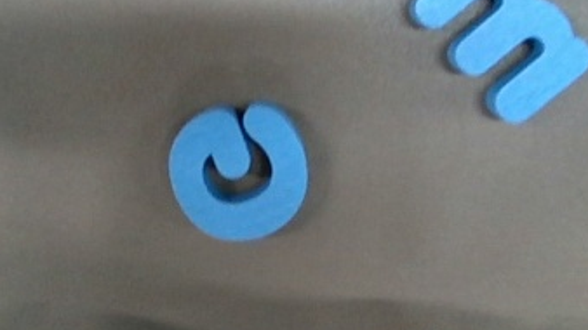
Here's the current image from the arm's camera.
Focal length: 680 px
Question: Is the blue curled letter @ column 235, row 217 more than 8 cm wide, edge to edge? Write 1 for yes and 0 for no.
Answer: 0

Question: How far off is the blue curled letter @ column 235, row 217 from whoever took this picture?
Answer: Roughly 15.4 cm

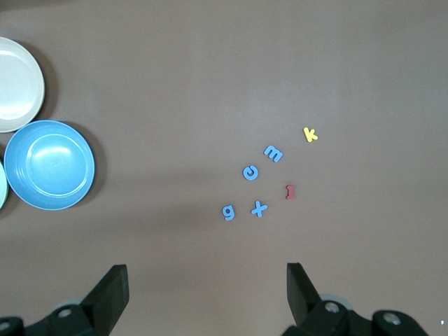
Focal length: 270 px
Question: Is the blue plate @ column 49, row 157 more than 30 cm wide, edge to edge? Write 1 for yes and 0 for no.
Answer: 0

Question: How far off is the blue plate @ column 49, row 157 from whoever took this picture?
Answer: Roughly 60.6 cm

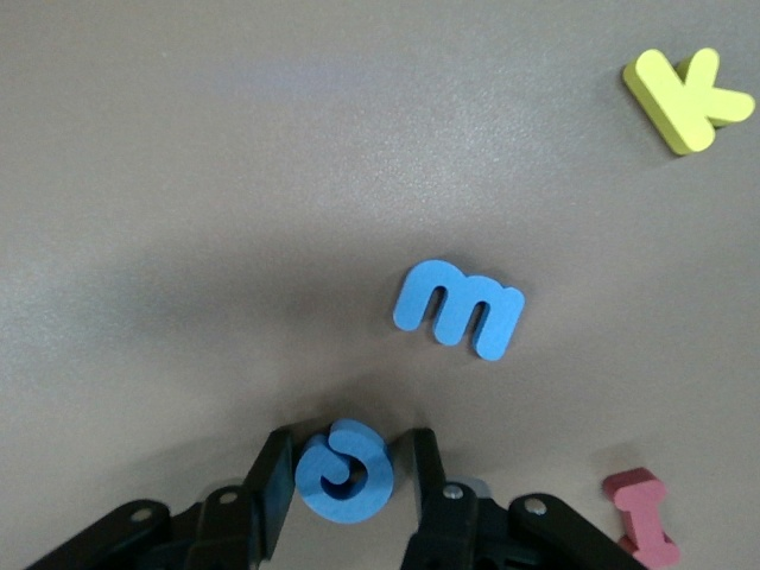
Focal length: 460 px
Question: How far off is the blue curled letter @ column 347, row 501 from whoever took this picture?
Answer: Roughly 14.9 cm

